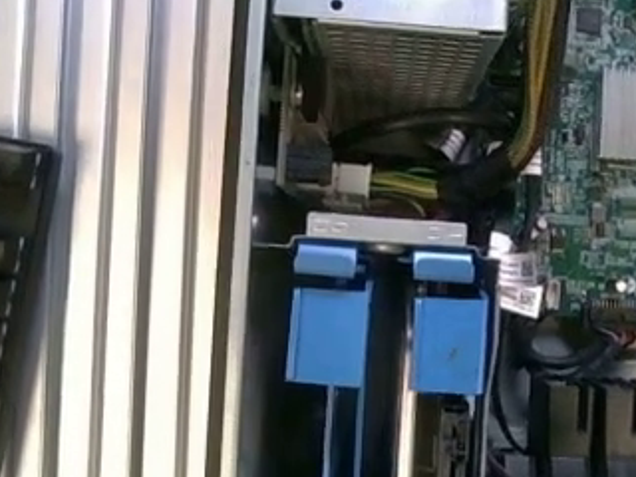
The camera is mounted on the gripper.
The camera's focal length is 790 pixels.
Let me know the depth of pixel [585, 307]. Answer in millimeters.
338 mm
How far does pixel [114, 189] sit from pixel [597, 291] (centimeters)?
23 cm
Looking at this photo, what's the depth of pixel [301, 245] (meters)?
0.22 m
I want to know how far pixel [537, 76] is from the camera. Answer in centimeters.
27 cm
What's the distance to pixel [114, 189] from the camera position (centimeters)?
38 cm
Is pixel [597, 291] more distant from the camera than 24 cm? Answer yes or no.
Yes
